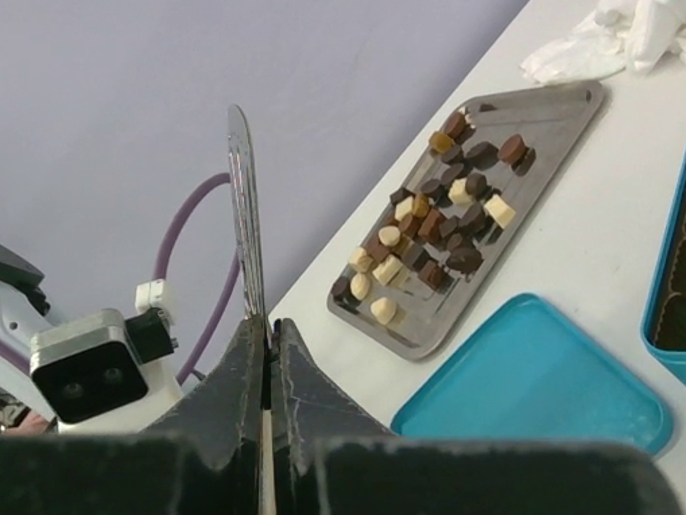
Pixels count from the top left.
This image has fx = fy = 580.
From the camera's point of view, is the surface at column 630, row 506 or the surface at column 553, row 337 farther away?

surface at column 553, row 337

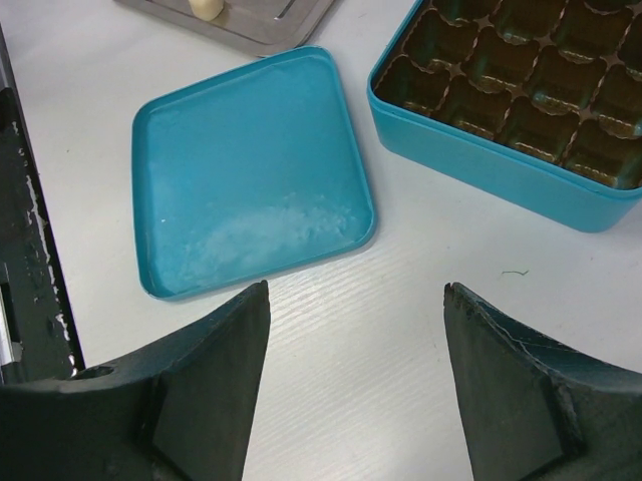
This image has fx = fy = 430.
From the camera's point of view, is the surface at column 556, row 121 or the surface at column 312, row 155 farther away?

surface at column 312, row 155

